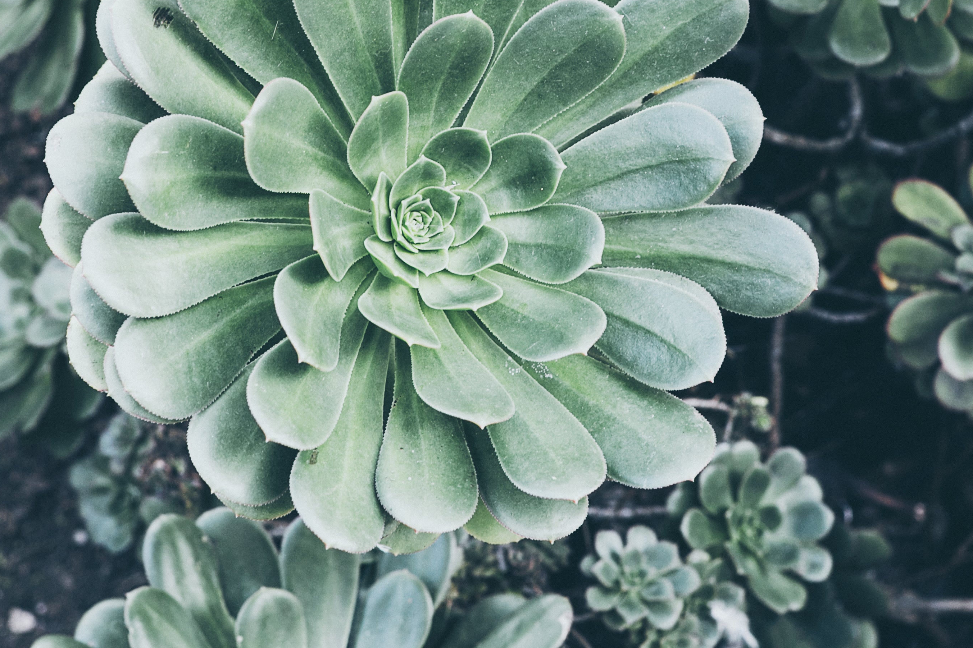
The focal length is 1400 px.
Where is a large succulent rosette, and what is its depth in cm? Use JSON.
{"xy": [415, 193], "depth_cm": 37.1}
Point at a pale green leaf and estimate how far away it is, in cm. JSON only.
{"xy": [181, 260], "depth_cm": 33.3}
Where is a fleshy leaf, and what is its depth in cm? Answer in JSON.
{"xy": [349, 459], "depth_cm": 34.7}
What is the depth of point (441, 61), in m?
0.360
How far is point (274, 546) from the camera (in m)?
0.446
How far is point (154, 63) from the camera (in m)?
0.330
